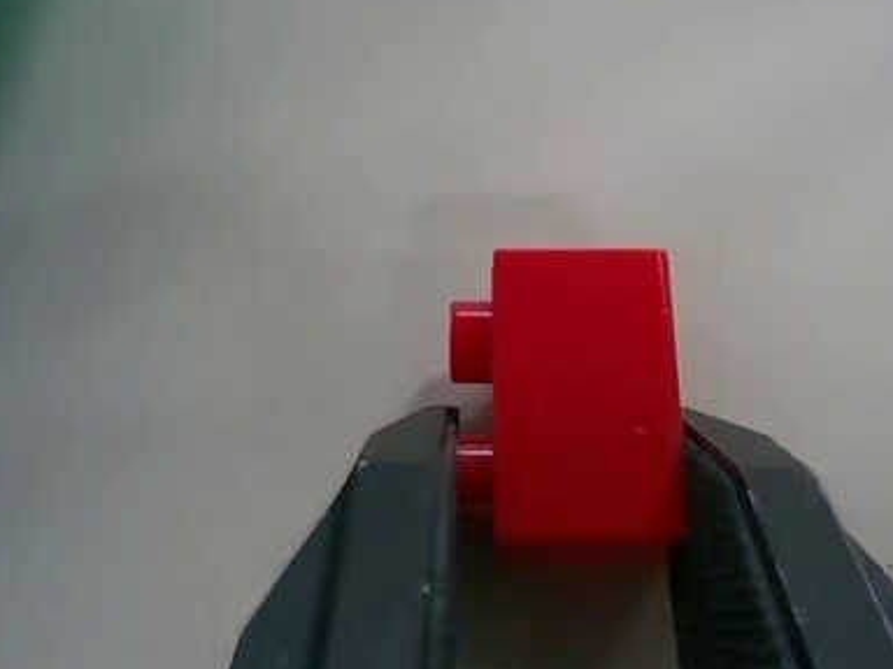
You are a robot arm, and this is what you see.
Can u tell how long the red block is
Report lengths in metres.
The estimated length of the red block is 0.031 m.
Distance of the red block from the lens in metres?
The red block has a depth from the camera of 0.088 m.
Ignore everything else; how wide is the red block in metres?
Edge to edge, the red block spans 0.018 m.
